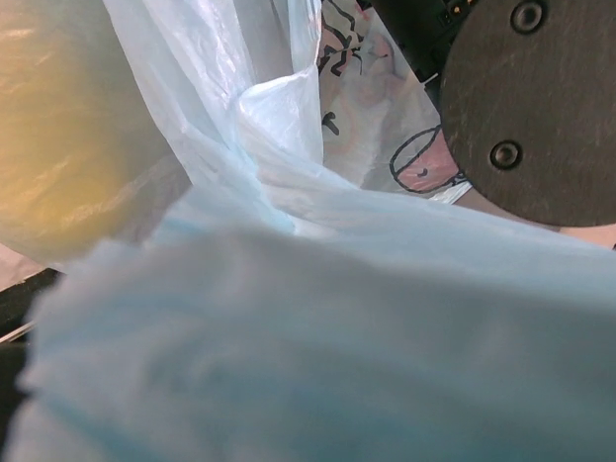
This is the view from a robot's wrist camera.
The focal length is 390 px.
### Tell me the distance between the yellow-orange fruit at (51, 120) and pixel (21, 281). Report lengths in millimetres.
82 millimetres

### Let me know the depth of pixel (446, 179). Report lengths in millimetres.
229 millimetres

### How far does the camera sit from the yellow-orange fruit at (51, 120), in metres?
0.175 metres

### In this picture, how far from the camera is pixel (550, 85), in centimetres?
7.2 centimetres

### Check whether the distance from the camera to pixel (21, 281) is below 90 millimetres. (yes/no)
no

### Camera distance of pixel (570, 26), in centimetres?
6.7 centimetres

